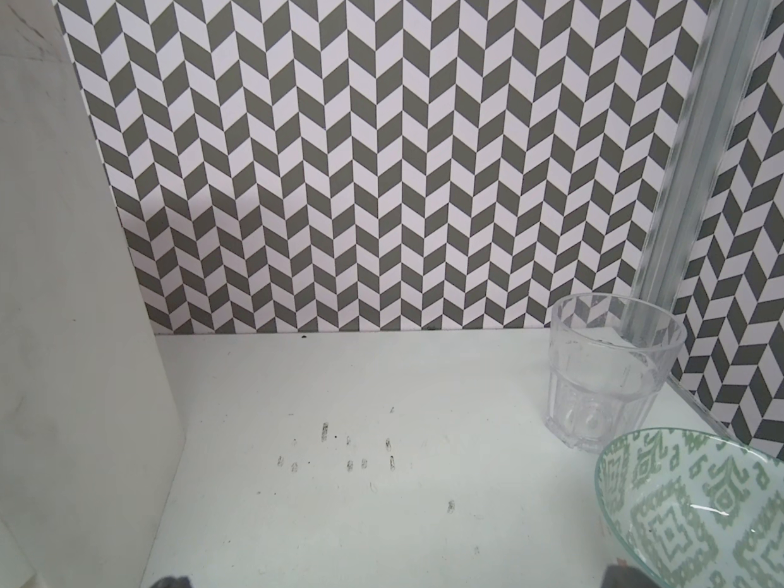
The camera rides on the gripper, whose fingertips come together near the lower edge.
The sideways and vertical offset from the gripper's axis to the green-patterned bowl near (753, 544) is 20cm to the right and 10cm down.
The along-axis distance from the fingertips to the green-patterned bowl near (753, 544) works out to 9cm.
